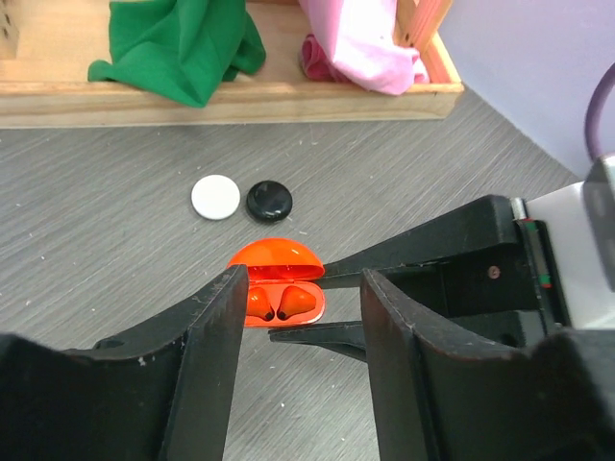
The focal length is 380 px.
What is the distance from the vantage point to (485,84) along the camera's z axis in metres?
0.585

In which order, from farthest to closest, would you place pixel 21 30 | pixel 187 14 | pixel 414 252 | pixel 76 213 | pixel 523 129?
1. pixel 523 129
2. pixel 21 30
3. pixel 76 213
4. pixel 187 14
5. pixel 414 252

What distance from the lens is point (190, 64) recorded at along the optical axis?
0.341 metres

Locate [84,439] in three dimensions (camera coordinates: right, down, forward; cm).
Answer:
(-2.8, 2.6, 4.7)

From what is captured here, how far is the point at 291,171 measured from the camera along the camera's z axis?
1.447 ft

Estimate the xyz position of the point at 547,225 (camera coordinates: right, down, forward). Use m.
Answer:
(0.102, -0.003, 0.158)

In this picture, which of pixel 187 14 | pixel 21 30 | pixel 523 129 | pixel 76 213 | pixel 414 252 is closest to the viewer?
pixel 414 252

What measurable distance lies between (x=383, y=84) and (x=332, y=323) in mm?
333

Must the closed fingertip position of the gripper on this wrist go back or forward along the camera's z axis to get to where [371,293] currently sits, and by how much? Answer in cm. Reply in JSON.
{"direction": "back", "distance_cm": 2.7}

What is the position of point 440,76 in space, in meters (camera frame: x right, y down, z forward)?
(0.179, -0.210, 0.503)

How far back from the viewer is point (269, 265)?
0.557ft

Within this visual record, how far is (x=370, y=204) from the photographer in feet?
1.459

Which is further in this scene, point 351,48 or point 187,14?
point 351,48

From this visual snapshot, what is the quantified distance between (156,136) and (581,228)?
1.338 ft

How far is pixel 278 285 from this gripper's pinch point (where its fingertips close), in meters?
0.033

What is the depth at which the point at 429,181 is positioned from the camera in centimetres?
47.8

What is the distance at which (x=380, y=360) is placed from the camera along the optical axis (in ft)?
0.357

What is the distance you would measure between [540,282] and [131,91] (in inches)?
15.47

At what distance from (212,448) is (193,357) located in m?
0.034

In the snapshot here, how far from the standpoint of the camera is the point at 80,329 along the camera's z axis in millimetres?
324

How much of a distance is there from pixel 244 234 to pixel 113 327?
148 millimetres

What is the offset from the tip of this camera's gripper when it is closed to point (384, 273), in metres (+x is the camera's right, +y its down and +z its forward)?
(0.040, 0.003, 0.035)

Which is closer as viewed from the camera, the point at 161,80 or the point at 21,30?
the point at 161,80

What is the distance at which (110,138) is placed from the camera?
1.346 feet

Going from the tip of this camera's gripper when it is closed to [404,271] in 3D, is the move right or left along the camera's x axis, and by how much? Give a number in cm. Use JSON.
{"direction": "right", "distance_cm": 4.9}

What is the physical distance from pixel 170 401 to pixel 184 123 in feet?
1.371

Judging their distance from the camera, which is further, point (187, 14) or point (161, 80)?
point (161, 80)
